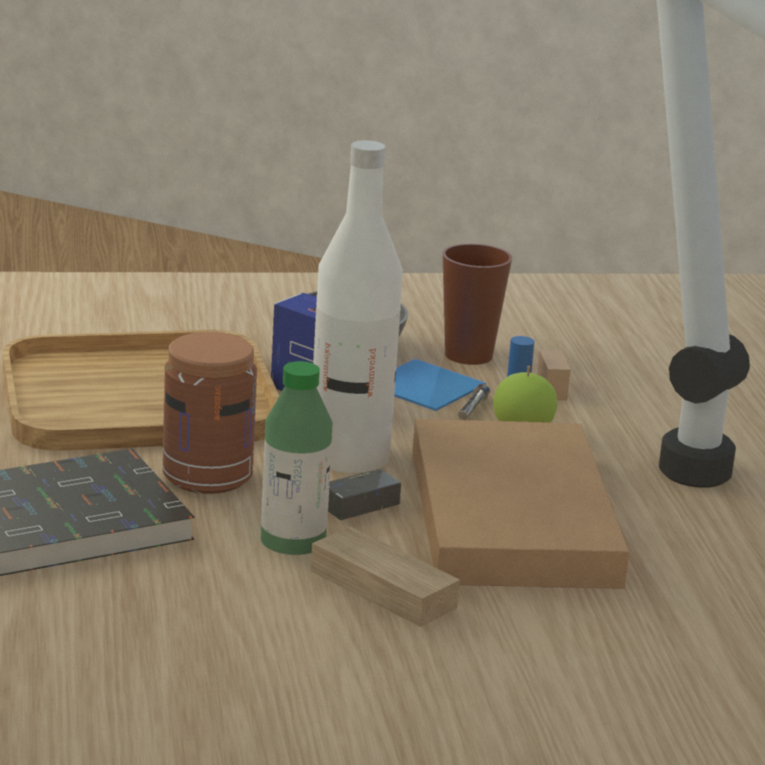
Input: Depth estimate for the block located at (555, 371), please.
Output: In this image, the depth of the block located at (555, 371) is roughly 1.98 meters.
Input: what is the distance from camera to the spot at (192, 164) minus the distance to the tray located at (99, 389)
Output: Seen from the camera, the spot at (192, 164) lies further off than the tray located at (99, 389) by about 3.10 meters.
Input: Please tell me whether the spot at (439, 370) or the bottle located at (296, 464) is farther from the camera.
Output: Comparing how far the spot at (439, 370) and the bottle located at (296, 464) are from the camera, the farther is the spot at (439, 370).
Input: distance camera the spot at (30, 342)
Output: The spot at (30, 342) appears at a camera distance of 2.01 meters.
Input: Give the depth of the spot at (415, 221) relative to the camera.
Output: The depth of the spot at (415, 221) is 4.84 meters.
